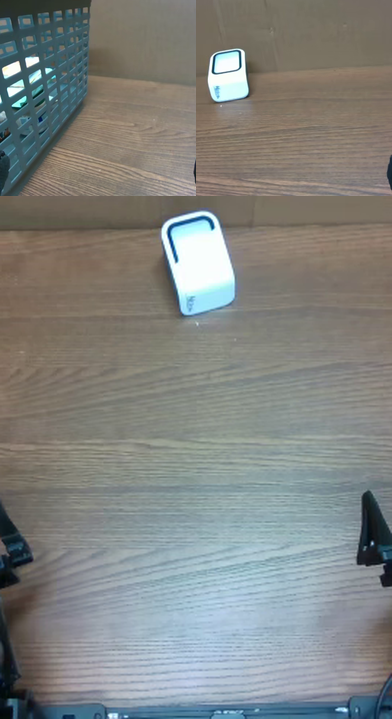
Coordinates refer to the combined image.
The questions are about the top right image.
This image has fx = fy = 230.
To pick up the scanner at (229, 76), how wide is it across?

About 95 mm across.

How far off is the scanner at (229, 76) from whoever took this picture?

About 539 mm from the camera.

